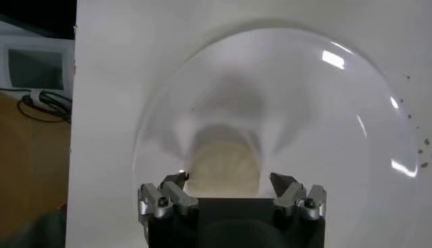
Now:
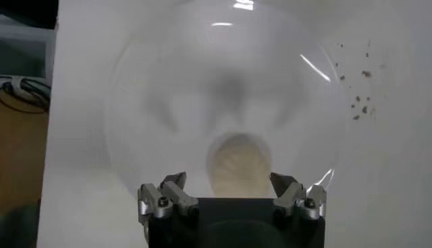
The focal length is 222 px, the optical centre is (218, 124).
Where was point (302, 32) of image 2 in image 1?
[362, 64]
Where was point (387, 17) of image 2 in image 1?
out of view
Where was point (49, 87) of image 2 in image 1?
[67, 99]
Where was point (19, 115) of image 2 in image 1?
[39, 124]
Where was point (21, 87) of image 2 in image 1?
[40, 100]
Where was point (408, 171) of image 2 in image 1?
out of view
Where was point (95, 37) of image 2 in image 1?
[118, 79]
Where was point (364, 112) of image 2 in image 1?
out of view
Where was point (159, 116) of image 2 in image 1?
[193, 170]
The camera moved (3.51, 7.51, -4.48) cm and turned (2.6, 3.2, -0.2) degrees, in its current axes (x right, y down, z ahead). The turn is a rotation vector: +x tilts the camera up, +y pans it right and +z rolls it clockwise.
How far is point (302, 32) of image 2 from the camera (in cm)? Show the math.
Match in image 1: (362, 64)
Lens distortion: small
Without the rotation = (362, 64) rotated by (-2.6, -3.2, 0.2) degrees = (344, 77)
Disparity in y = 77 − 32 = 45 px
Pixels from centre = 77 − 124 = -47 px
Depth = (focal length × move down − pixels from centre × move ahead) / disparity = (222 × 7.51 − (-47) × (-4.48)) / 45 = (1667.22 − 210.56) / 45 = 1456.66 / 45 = 32.4 cm
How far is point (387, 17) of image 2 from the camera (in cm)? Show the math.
Match in image 1: out of view, so can't triangulate
Estimated depth ≈ 34.7 cm
